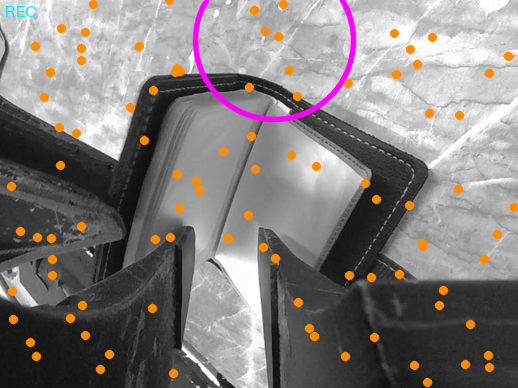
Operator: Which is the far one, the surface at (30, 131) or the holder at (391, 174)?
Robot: The holder at (391, 174).
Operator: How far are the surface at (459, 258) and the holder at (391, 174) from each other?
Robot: 39 millimetres.
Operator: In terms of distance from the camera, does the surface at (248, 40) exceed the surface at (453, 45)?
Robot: Yes.
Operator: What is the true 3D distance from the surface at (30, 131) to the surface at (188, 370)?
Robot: 199 millimetres.
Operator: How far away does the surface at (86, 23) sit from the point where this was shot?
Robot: 226 millimetres.
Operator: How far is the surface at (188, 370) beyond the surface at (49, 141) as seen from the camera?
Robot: 138 millimetres.
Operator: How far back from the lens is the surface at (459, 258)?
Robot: 130 millimetres.
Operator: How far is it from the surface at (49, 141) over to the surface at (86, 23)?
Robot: 170 millimetres.
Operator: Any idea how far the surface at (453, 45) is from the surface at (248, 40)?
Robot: 84 millimetres.
